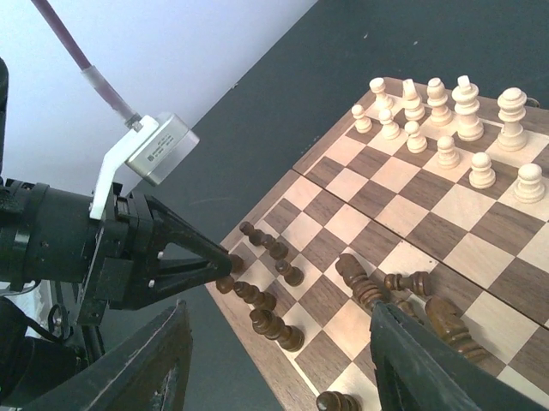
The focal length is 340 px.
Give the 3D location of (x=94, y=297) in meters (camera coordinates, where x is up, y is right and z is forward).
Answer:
(-0.051, -0.098, 0.185)

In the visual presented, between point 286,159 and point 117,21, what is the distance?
1.205 ft

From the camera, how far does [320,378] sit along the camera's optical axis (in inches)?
8.74

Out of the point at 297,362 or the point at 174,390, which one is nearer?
the point at 174,390

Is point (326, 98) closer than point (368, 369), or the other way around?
point (368, 369)

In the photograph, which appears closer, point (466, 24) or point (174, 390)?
point (174, 390)

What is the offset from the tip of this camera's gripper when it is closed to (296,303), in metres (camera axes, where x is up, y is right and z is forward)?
(-0.043, 0.017, 0.166)

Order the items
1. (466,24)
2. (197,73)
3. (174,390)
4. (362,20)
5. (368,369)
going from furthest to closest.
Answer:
(197,73), (362,20), (466,24), (368,369), (174,390)

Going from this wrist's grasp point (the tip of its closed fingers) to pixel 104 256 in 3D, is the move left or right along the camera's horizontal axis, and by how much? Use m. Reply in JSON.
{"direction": "left", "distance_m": 0.093}

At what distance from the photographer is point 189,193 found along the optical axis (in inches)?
18.42

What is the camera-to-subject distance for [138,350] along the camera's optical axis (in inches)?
2.56

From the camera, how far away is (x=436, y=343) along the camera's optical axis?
0.218ft

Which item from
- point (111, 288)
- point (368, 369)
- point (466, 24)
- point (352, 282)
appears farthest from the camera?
point (466, 24)

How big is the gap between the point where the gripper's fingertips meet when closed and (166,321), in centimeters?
3.3

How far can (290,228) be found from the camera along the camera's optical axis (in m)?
0.307

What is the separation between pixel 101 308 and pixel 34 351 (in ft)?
0.700

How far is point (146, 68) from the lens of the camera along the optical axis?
56.9 cm

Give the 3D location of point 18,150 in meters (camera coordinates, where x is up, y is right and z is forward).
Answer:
(0.088, -0.395, 0.520)

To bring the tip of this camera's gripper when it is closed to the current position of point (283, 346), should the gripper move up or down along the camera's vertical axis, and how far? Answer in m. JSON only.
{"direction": "down", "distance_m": 0.065}

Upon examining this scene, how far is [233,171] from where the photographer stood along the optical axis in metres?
0.441

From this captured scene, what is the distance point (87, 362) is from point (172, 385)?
0.361 m

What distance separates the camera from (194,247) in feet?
0.779

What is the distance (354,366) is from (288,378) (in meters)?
0.048

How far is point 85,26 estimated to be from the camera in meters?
0.500

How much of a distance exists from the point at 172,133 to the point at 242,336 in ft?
0.555

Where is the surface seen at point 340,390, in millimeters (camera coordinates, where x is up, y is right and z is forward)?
(-117, 44, 211)

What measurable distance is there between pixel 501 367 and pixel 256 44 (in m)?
0.648
